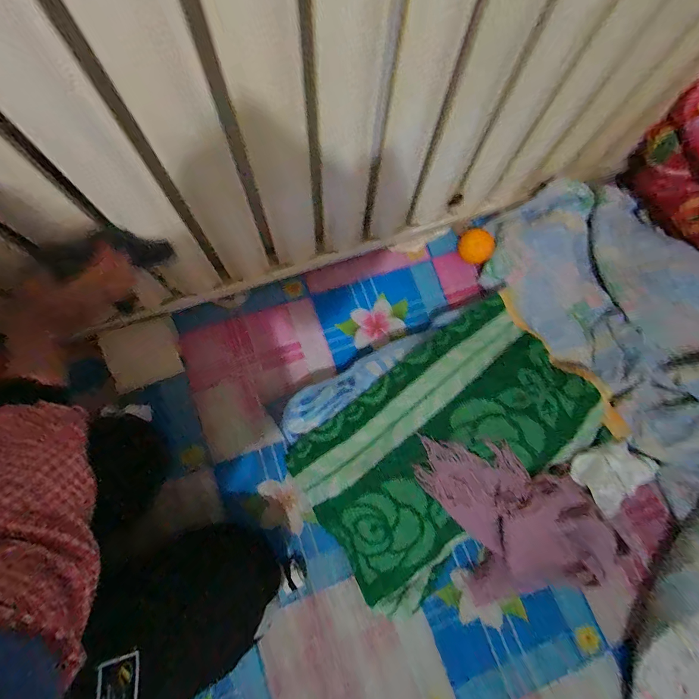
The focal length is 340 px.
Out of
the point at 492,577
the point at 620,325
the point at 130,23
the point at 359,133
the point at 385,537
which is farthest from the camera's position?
the point at 620,325

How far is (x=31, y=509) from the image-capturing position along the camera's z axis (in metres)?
0.297

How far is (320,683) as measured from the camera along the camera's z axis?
534 mm

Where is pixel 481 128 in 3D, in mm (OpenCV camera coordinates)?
(180, -302, 464)

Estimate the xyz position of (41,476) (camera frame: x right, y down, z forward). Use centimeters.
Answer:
(-28.2, 11.6, 31.2)

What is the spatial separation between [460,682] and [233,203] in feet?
2.777

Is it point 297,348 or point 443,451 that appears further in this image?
point 297,348

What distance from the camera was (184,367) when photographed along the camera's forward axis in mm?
611

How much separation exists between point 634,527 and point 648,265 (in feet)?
1.506

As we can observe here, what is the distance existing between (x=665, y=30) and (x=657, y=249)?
0.336m

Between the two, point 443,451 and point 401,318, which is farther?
point 401,318

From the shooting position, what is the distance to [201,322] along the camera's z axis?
61.7 cm

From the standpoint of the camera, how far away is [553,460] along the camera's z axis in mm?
524

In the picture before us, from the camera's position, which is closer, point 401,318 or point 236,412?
point 236,412

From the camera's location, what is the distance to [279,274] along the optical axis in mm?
612

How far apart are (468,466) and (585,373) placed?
281mm

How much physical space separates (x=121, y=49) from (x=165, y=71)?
0.113 ft

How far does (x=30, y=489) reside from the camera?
0.303 m

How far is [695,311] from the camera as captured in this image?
23.00 inches

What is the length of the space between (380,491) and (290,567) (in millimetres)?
198

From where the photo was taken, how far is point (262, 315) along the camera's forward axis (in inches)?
25.20

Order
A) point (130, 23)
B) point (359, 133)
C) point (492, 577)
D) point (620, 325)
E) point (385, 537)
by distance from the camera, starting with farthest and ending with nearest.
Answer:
point (620, 325)
point (492, 577)
point (385, 537)
point (359, 133)
point (130, 23)

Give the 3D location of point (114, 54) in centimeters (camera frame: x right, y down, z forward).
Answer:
(-19.3, -24.3, 28.0)
